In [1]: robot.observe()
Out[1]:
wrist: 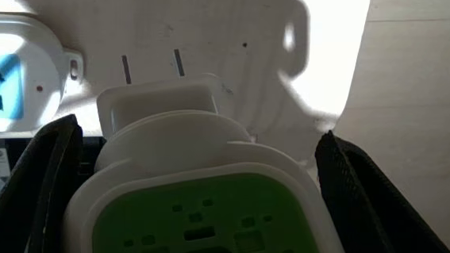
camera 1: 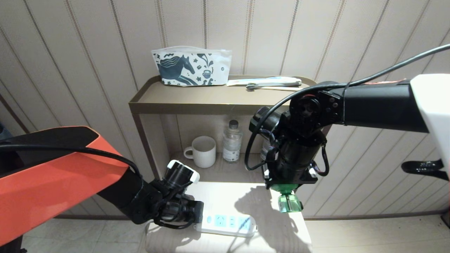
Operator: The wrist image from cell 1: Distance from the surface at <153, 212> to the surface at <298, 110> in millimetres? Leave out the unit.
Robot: 218
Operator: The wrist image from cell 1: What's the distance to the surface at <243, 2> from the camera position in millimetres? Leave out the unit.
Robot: 265
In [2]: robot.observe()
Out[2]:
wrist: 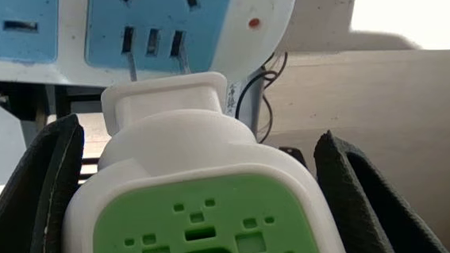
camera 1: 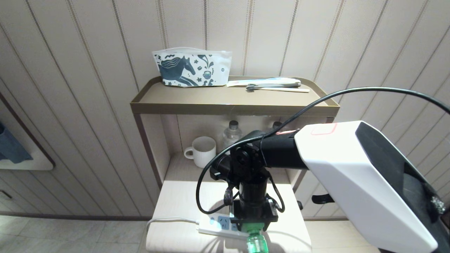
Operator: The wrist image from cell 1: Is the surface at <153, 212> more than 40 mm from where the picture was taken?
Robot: Yes
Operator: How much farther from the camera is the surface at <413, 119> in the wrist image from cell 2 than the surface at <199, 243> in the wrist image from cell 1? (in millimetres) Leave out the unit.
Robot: 1277
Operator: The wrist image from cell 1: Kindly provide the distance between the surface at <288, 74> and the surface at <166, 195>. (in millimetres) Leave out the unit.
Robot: 207
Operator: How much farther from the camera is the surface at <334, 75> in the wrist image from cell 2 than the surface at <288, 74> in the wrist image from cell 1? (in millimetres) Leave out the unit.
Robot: 937
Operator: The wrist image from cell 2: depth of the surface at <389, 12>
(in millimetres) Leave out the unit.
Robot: 179
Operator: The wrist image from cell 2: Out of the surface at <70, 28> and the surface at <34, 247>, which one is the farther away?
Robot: surface at <70, 28>
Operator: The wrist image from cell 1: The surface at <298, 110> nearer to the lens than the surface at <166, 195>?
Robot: No
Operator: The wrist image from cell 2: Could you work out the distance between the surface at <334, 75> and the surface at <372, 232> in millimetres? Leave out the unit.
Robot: 1153
